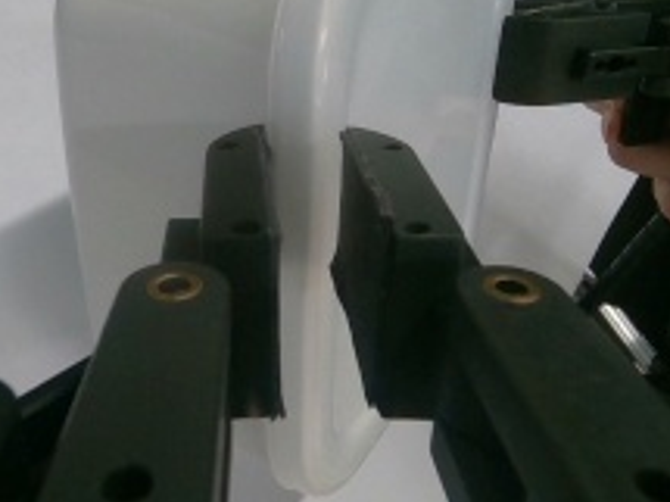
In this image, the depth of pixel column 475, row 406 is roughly 77 mm.
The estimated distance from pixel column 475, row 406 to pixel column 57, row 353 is 140 mm.
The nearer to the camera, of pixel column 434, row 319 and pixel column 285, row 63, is pixel column 434, row 319.
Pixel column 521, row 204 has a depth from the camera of 392 mm.
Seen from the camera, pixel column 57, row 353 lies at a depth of 182 mm.
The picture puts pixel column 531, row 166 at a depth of 420 mm.
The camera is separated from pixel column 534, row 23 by 188 mm.
